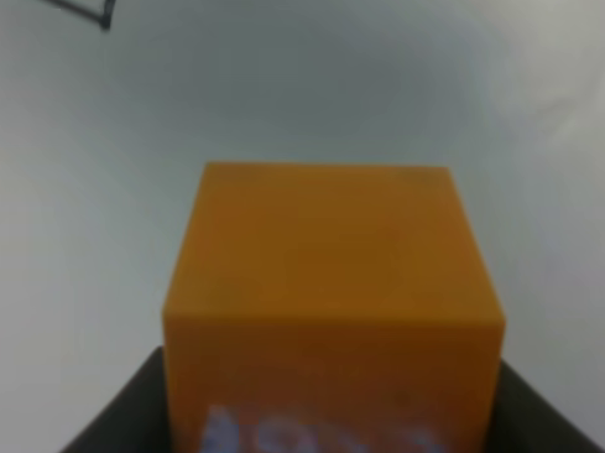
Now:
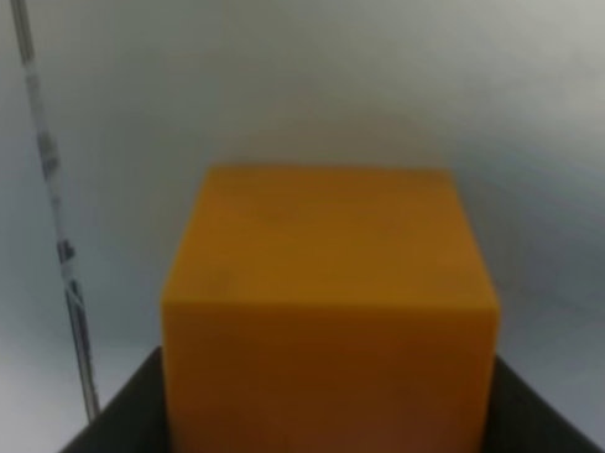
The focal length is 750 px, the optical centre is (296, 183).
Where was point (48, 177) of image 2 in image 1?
out of view
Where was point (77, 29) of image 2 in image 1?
out of view
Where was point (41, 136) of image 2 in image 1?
out of view
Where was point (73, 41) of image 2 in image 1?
out of view
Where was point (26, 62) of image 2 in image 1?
out of view
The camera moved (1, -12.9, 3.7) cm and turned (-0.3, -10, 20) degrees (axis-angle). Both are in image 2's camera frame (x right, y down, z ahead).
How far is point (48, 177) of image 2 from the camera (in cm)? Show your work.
In image 1: out of view, so can't triangulate
Estimated depth ≈ 14.0 cm
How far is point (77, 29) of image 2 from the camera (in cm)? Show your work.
In image 1: out of view, so can't triangulate
Estimated depth ≈ 12.8 cm
